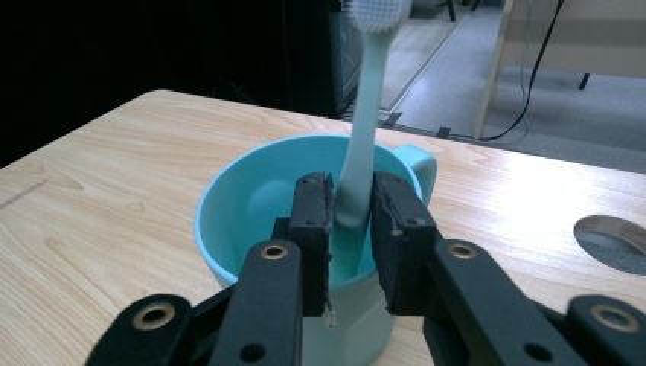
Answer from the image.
Is the spot at pixel [329, 101] at less than 200 centimetres from the camera? yes
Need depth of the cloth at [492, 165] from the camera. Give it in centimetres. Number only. no cloth in view
Give a pixel on a teal mug, and its distance along the optical axis in centimetres. [252, 200], 16.2 centimetres
